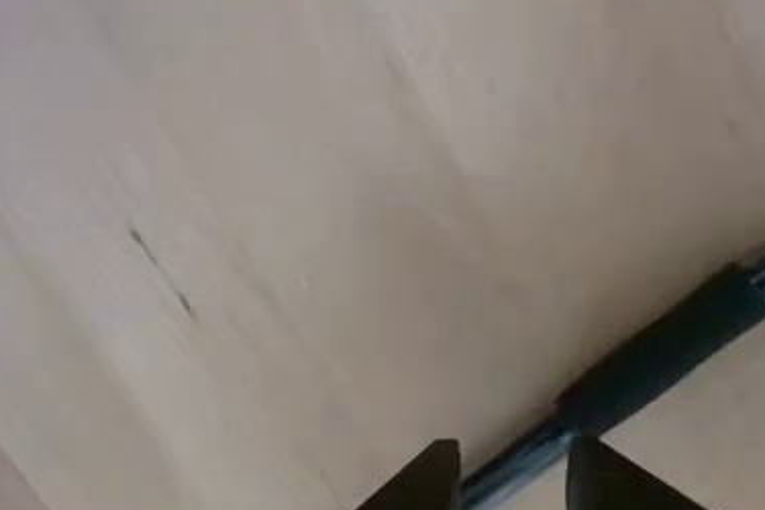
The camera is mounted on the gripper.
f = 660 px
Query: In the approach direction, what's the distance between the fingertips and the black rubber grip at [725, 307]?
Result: 10 mm along the approach axis.
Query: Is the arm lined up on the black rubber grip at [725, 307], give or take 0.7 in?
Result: No.
